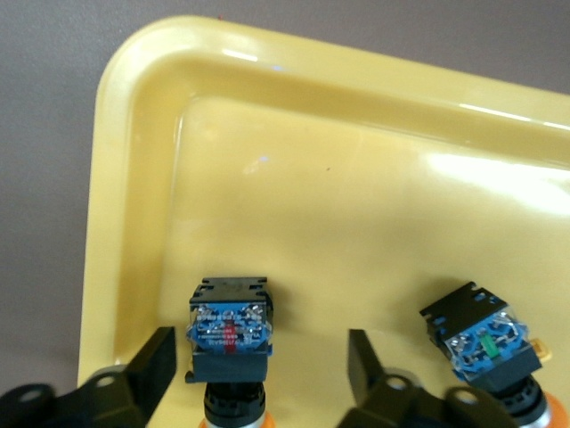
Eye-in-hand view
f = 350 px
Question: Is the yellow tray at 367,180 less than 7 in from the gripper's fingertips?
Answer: Yes

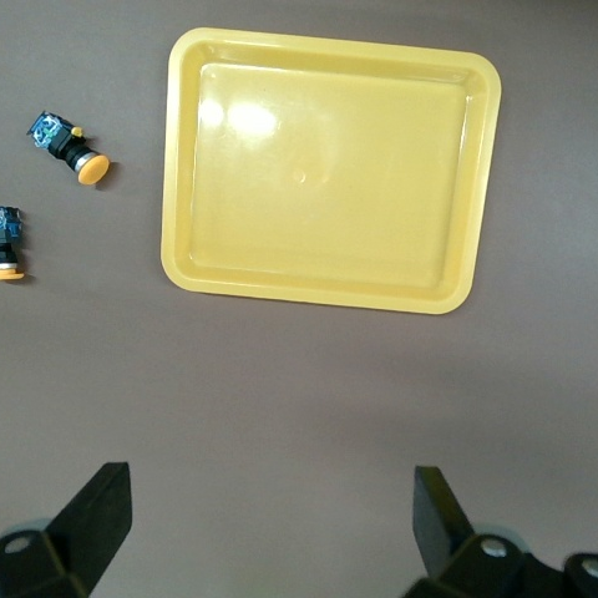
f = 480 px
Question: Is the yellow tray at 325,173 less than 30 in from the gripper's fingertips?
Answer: Yes

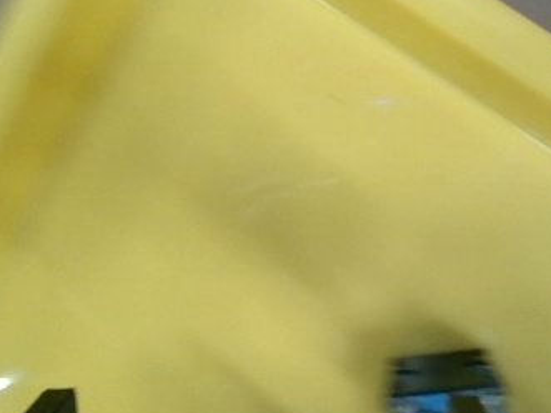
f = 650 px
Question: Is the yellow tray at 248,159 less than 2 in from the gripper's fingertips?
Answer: No

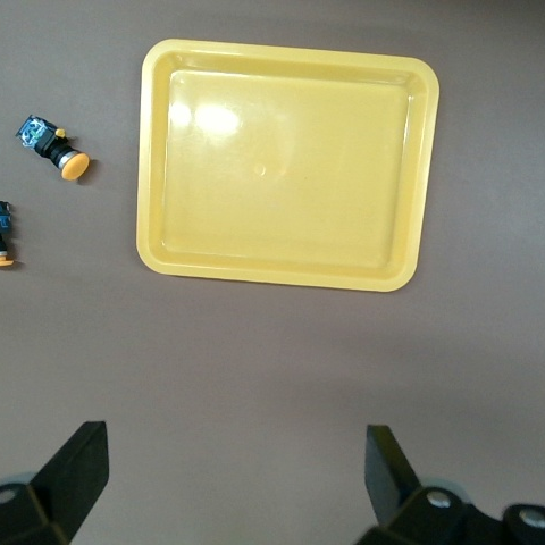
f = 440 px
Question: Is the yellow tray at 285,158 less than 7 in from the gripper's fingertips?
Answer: No

